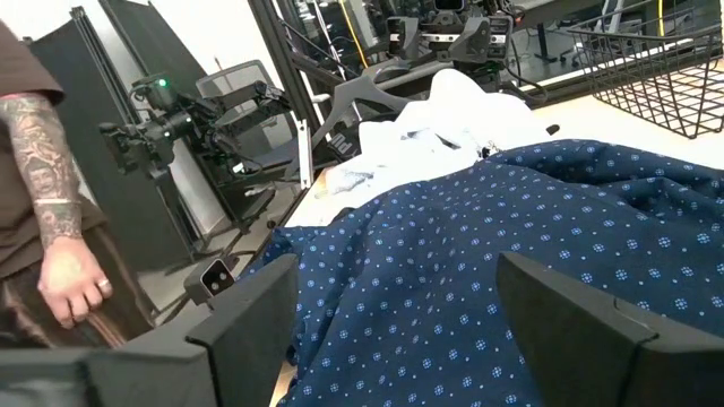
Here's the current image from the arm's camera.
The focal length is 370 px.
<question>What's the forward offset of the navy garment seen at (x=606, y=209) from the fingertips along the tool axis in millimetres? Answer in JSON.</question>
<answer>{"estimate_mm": 103}</answer>
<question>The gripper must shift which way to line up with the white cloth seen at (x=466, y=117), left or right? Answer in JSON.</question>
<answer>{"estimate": "right"}</answer>
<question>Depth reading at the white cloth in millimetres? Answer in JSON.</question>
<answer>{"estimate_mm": 424}</answer>
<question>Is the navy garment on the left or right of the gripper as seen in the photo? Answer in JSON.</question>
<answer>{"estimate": "right"}</answer>
